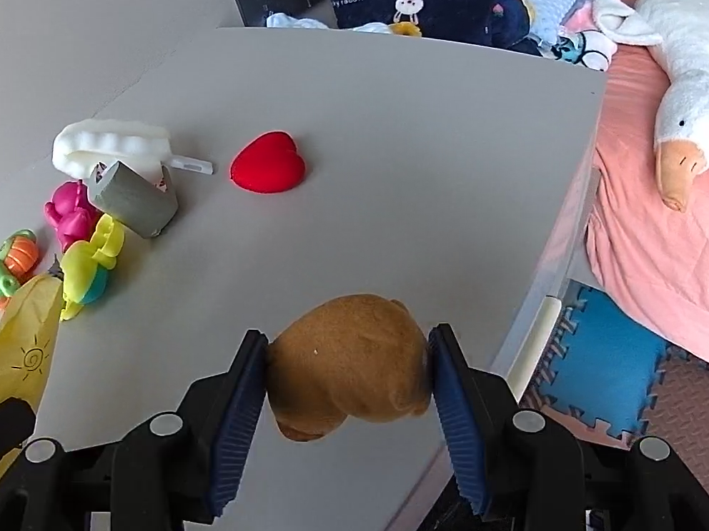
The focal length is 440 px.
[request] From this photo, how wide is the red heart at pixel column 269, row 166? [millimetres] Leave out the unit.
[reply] 44
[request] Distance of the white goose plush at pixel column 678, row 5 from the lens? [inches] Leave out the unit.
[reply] 25.9
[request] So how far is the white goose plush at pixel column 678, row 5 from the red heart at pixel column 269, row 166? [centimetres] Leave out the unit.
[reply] 97.5
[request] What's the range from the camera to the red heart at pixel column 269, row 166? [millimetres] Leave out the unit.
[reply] 266
